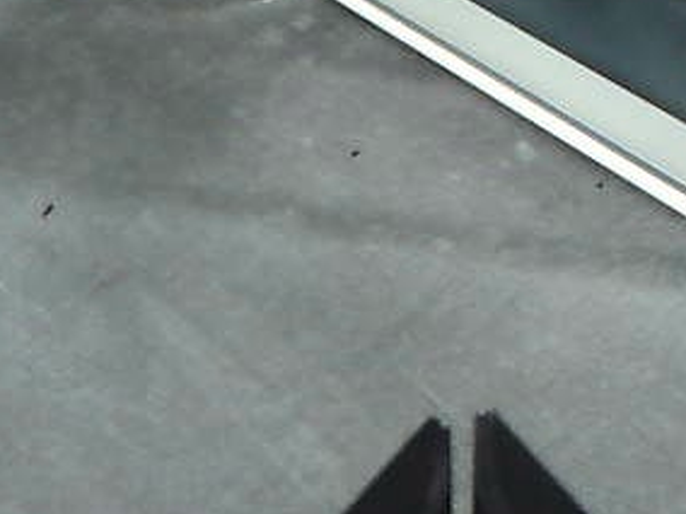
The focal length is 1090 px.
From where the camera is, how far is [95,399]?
400 millimetres

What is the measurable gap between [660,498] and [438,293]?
0.350 ft

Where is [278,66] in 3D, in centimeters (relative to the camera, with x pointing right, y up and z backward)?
(-2.8, 8.3, -47.3)

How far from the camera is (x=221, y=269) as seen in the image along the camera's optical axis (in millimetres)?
421

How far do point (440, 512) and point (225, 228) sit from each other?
1.098 ft

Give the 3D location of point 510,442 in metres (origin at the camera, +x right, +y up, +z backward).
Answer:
(0.018, -0.019, -0.114)

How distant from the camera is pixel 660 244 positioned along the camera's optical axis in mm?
394

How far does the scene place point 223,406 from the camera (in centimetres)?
38.9

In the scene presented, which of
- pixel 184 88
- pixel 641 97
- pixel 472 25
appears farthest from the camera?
pixel 184 88

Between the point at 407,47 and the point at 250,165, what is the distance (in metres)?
0.087

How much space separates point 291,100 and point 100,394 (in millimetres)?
144

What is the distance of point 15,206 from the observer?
0.453 metres

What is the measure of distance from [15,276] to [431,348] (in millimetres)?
165

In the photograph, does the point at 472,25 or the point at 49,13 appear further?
the point at 49,13

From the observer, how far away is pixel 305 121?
1.489 feet

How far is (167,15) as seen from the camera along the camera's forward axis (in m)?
0.500

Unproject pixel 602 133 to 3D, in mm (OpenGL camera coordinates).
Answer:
(94, 45, -387)

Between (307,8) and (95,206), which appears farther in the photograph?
(307,8)

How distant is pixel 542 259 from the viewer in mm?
399

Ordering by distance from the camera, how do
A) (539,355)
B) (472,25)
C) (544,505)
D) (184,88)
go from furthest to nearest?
(184,88) > (472,25) > (539,355) > (544,505)

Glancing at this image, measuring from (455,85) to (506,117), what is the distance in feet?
0.091

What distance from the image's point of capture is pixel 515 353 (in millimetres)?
381

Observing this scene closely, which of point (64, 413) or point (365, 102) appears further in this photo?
point (365, 102)
